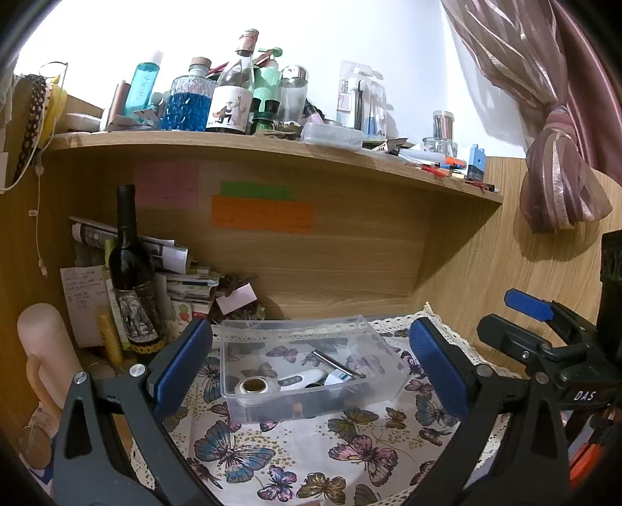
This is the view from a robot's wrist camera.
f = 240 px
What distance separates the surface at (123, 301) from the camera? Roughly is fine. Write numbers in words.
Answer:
twenty-four centimetres
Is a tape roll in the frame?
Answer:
yes
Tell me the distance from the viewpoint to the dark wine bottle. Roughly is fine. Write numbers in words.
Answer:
twenty-five centimetres
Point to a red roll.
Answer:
red roll not found
